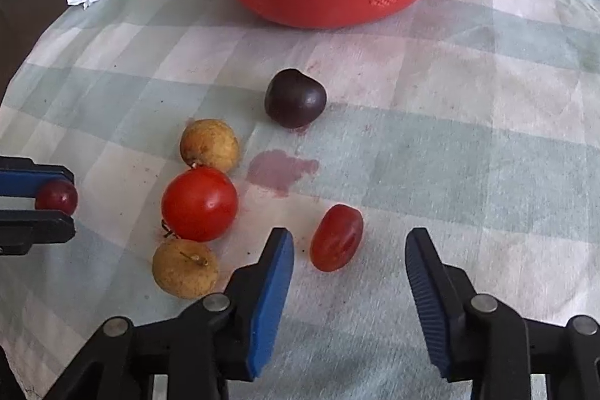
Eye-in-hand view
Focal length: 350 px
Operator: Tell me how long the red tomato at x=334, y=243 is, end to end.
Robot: 2.7 centimetres.
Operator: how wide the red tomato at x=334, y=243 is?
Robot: 1.7 centimetres.
